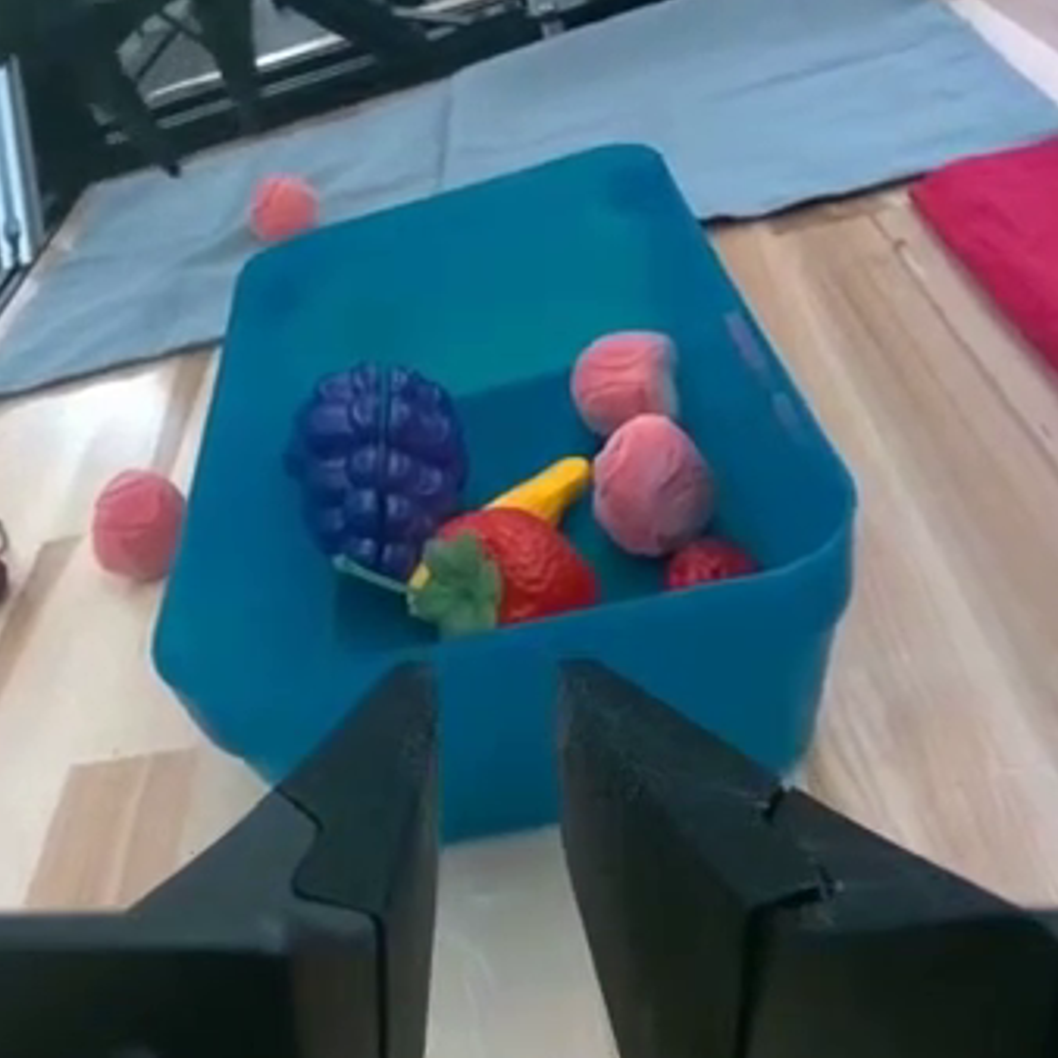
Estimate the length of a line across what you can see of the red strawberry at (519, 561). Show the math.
Actual size ≈ 3.4 cm
Opposite edges: (424, 583), (574, 549)
Size in the image = √((574 - 424)² + (583 - 549)²) = 154 px
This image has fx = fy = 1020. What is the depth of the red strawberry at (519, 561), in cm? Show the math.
Depth = focal length · actual size / size in the image = 1020 · 3.4 / 154 = 22.5 cm
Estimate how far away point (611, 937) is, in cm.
8.4
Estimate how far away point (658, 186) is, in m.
0.283
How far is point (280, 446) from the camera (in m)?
0.275
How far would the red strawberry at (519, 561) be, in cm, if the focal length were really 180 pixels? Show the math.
Depth = focal length · actual size / size in the image = 180 · 3.4 / 154 = 4.0 cm
